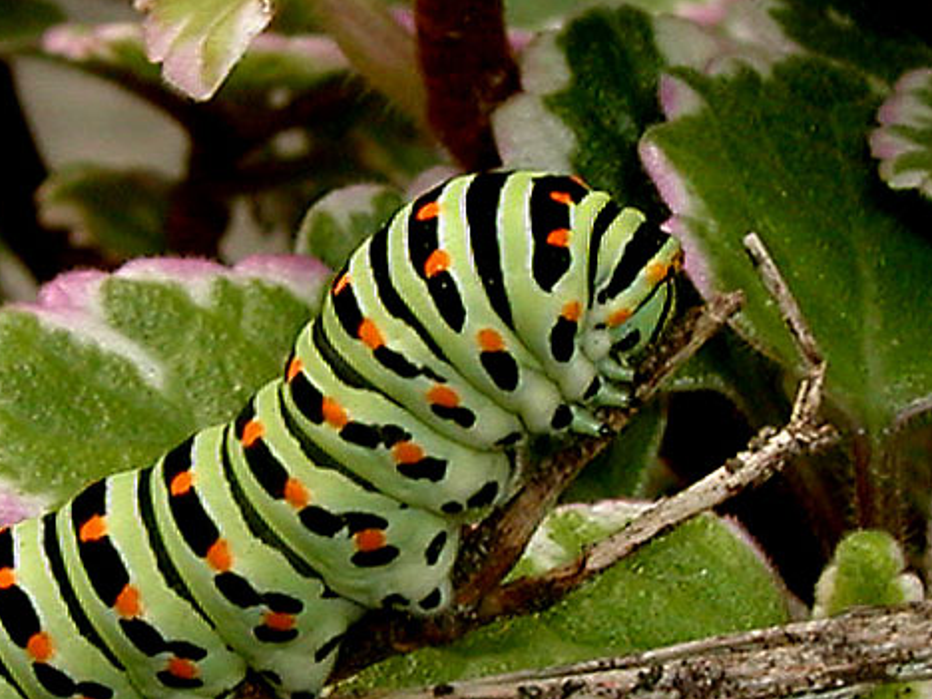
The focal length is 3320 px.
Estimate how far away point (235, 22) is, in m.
0.12
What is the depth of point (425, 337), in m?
0.13
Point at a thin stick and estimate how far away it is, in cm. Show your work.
Pixel: (709, 484)
Edges: (478, 616), (821, 353)
Size in the image = sqrt((821 - 478)^2 + (616 - 353)^2) = 432 px
Real size: about 1.6 cm
Distance = focal length * real size / size in the image = 3320 * 1.6 / 432 = 12.3 cm
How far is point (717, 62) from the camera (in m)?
0.14
